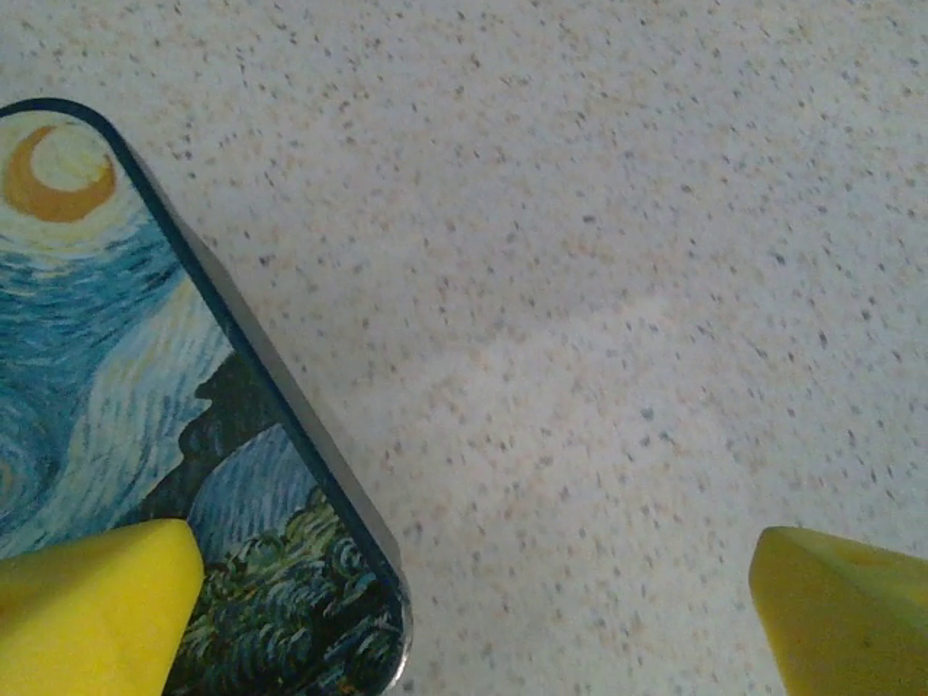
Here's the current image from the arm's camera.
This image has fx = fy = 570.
Query: Aligning with the orange crescent moon at (58,202). Lateral correction? Vertical correction in meters? Reply in plain English.
Result: To line the gripper up with the orange crescent moon at (58,202), it should move 0.077 meters to the left and 0.050 meters up.
Query: Along the approach direction, how far is the orange crescent moon at (58,202) past the fingertips in meters? Reply in plain English.
Result: In the gripper's forward direction, the gap from the tips to the orange crescent moon at (58,202) measures 0.035 meters.
